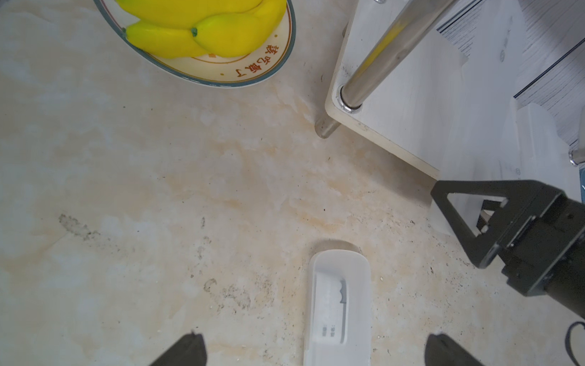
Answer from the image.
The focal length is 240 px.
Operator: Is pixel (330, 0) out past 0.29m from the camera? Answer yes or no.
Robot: yes
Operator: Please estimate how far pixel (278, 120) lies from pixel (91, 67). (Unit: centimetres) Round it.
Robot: Just about 18cm.
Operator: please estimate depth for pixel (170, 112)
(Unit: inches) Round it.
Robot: Estimated at 10in.
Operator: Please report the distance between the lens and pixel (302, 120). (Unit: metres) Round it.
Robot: Maybe 0.30m.
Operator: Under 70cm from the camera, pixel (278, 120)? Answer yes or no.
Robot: yes
